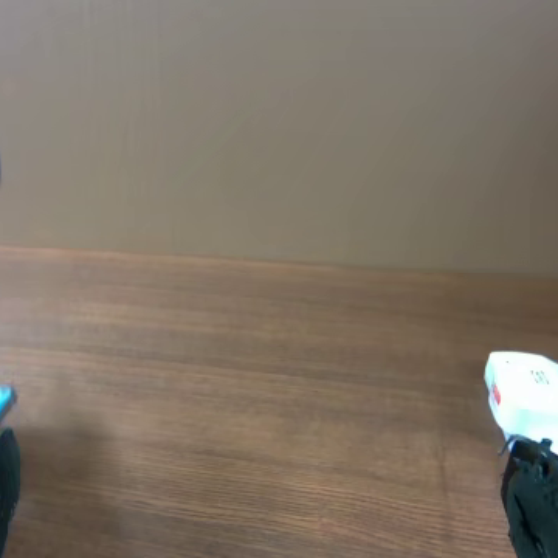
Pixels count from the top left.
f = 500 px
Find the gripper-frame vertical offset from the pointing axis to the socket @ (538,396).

Down 5.1in

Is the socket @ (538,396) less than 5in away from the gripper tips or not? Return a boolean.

False

